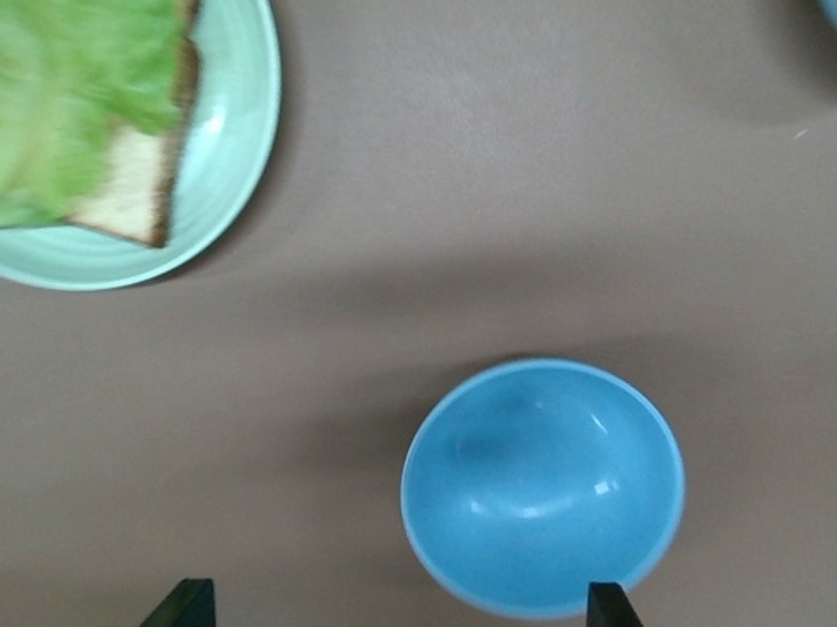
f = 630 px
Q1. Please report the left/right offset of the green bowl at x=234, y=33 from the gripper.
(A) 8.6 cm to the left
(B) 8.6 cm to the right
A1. A

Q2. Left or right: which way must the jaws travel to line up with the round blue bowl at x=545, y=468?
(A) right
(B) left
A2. A

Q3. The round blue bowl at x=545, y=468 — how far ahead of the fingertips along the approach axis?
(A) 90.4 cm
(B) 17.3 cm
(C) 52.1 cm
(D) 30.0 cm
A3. B

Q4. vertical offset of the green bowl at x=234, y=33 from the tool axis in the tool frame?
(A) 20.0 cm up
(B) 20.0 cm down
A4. A

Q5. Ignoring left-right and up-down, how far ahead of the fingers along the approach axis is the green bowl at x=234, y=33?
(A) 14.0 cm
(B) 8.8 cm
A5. A

